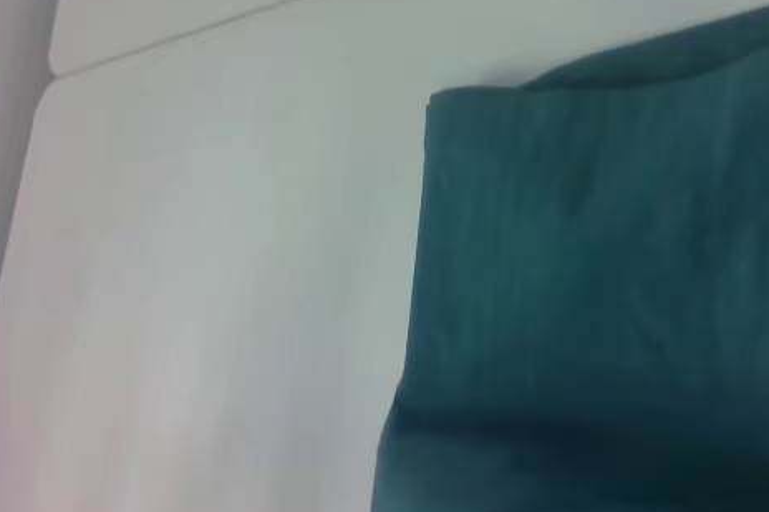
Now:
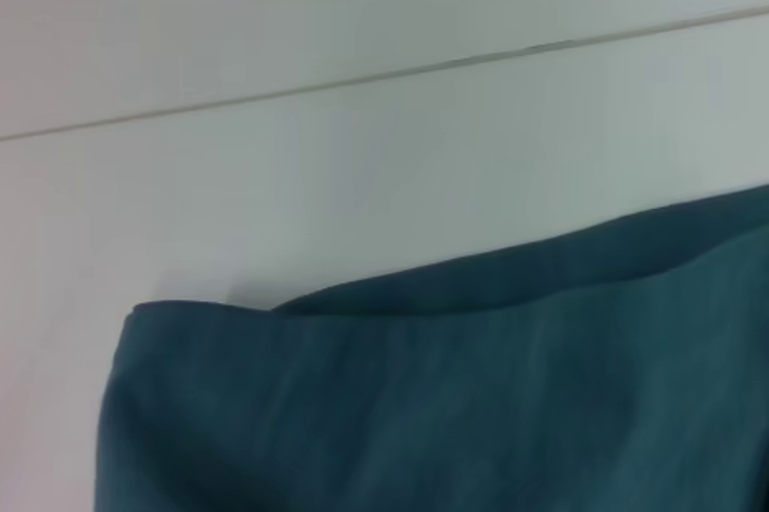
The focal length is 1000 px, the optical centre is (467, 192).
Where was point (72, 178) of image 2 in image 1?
[353, 25]
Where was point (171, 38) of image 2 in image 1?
out of view
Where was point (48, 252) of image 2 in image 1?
[346, 90]
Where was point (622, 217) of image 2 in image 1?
out of view
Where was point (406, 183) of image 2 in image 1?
out of view
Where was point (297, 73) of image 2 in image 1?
out of view
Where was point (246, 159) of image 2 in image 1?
out of view
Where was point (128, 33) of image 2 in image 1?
out of view
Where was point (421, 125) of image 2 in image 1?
out of view
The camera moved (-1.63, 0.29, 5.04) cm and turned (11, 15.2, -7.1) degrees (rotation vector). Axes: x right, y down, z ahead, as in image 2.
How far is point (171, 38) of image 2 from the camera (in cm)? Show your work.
Same point in image 1: out of view, so can't triangulate
Depth by eye ≈ 43.9 cm
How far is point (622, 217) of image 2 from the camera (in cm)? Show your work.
Same point in image 1: out of view, so can't triangulate
Depth by eye ≈ 29.6 cm
